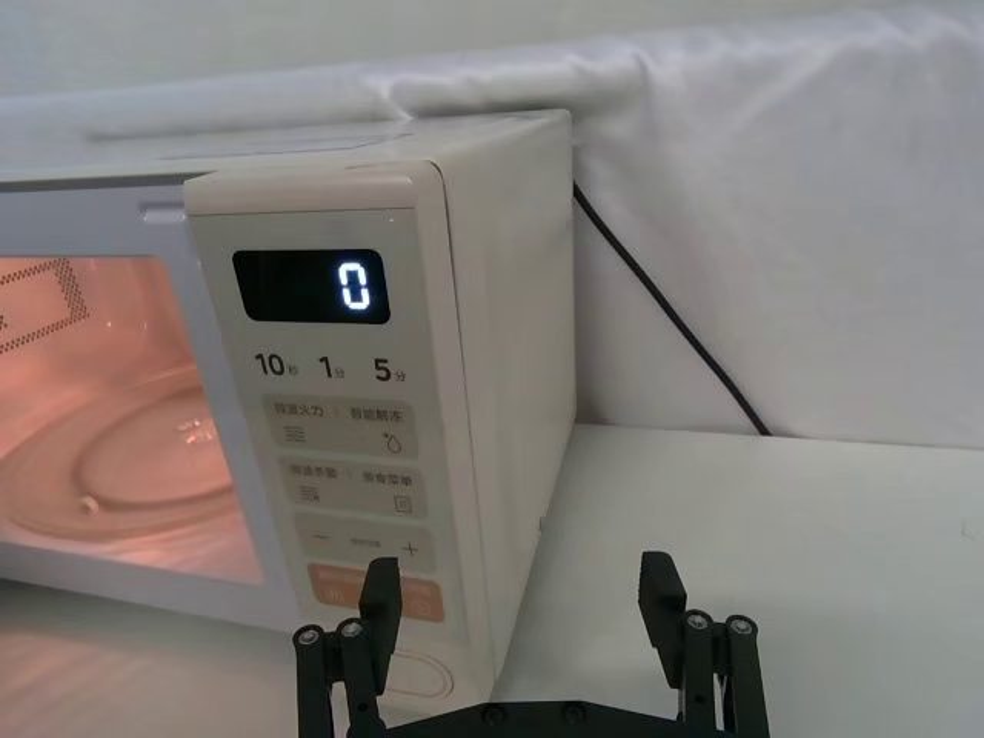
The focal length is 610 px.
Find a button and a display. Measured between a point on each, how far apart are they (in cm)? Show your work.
Button: pixel (343, 538), depth ≈ 23.5 cm
Display: pixel (285, 285), depth ≈ 19.1 cm
Difference across the image ≈ 9.2 cm
Depth difference = 23.5 - 19.1 = 4.4 cm
Distance = √(difference across the image² + depth difference²) = √(9.2² + 4.4²) = 10.2 cm
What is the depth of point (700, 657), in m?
0.142
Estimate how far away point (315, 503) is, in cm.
23.0
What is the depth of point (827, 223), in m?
0.397
